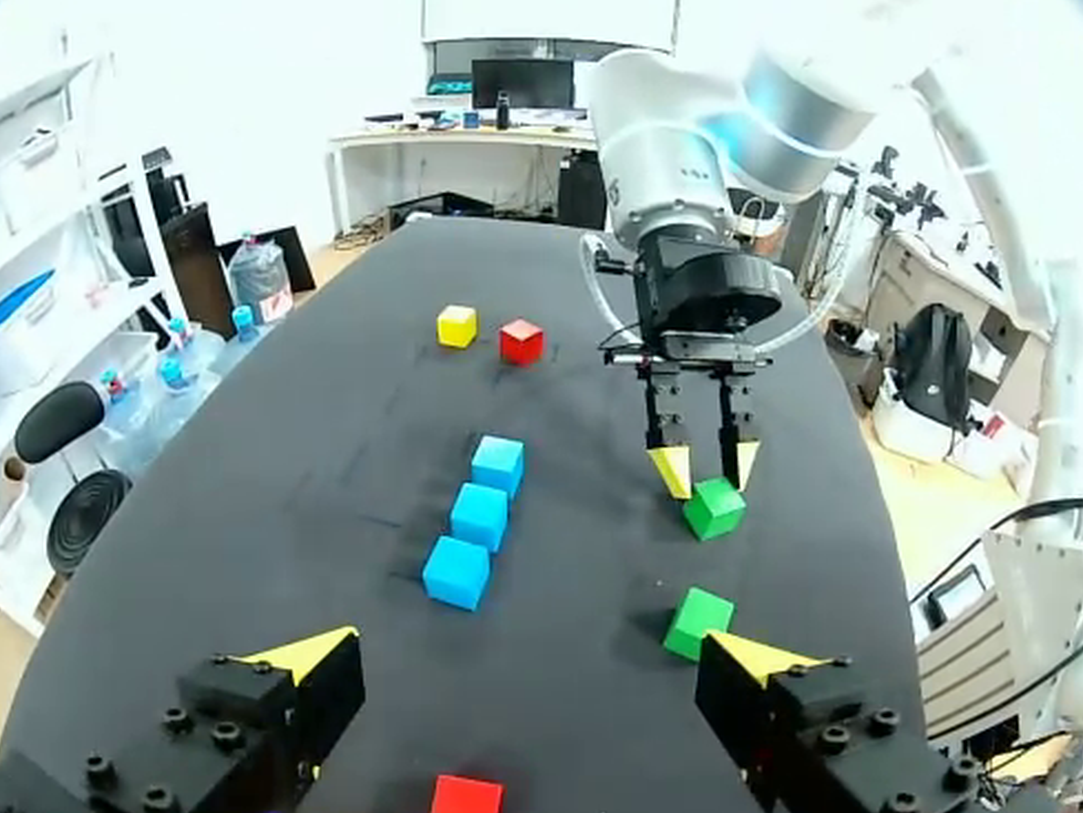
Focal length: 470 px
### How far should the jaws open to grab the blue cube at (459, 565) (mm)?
35 mm

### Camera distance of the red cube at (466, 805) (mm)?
174 mm

